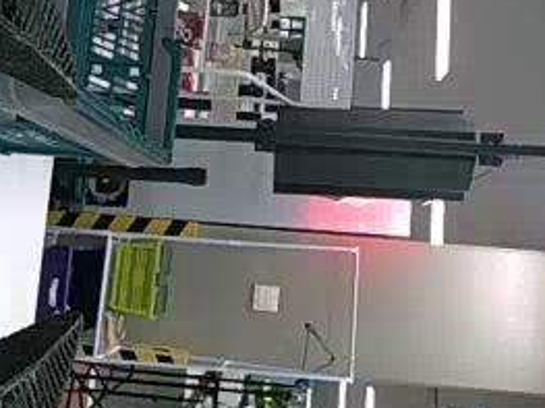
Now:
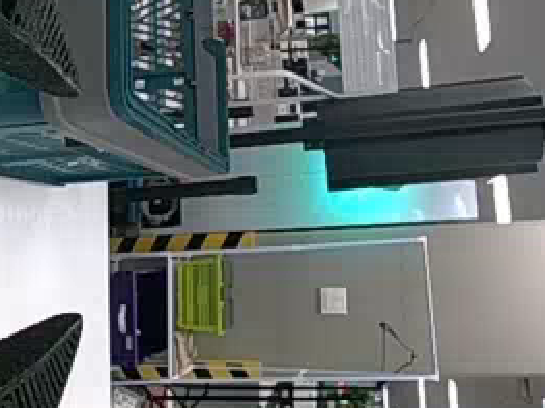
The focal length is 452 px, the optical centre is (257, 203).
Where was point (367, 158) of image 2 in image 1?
[313, 167]
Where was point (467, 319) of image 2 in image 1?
[386, 329]
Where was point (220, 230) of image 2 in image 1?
[165, 217]
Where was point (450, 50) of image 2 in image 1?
[411, 74]
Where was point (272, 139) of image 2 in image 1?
[225, 136]
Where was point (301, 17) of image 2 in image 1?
[277, 18]
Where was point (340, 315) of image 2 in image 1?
[271, 313]
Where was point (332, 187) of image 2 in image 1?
[276, 189]
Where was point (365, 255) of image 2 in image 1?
[302, 258]
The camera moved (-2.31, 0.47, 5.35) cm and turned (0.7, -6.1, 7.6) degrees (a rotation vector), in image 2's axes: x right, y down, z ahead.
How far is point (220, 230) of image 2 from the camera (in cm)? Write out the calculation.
In image 1: (165, 217)
Lens distortion: small
Corrected for the turn = (165, 217) rotated by (-0.7, 6.1, -7.6) degrees = (217, 231)
Parallax in x = 217 - 220 = -3 px, too small to triangulate
Depth by eye ≈ 236.9 cm
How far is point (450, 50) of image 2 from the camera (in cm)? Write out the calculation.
In image 1: (411, 74)
Lens distortion: small
Corrected for the turn = (411, 74) rotated by (-0.7, 6.1, -7.6) degrees = (447, 52)
Parallax in x = 447 - 450 = -3 px, too small to triangulate
Depth by eye ≈ 507.9 cm
